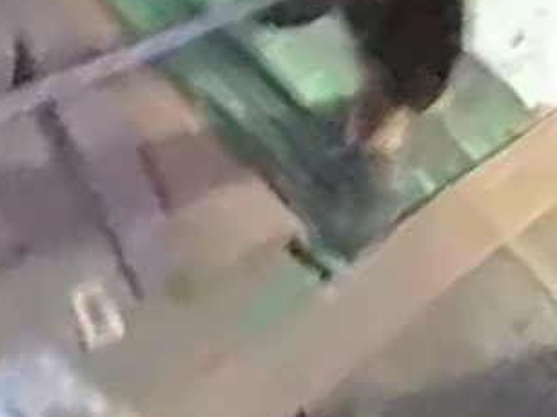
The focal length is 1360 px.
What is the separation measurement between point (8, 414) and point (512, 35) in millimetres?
906

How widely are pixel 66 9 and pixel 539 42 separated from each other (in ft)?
2.271

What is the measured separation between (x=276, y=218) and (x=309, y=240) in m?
0.052

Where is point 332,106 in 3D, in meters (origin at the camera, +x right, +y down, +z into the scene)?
(0.075, -0.140, 1.863)

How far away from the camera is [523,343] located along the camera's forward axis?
1.801 m

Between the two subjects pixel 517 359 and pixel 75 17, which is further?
pixel 75 17

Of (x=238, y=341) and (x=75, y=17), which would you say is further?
(x=75, y=17)

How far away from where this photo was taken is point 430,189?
6.002ft

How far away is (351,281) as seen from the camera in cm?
179.0

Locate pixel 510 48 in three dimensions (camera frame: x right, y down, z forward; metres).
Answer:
(0.342, -0.236, 2.001)

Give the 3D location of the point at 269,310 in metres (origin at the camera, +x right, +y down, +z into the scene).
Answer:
(-0.012, 0.135, 1.778)

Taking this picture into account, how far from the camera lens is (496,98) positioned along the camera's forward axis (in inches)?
75.19

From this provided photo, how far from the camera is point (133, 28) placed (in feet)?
6.538

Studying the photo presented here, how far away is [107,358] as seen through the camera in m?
1.760

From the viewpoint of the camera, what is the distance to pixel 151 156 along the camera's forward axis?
72.08 inches

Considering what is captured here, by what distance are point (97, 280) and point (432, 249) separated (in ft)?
1.469

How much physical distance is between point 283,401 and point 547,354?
1.139 feet

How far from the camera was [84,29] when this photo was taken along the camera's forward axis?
199.5 centimetres

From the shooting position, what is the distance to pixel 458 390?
5.776 ft

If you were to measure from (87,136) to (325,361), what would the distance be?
43.6 cm
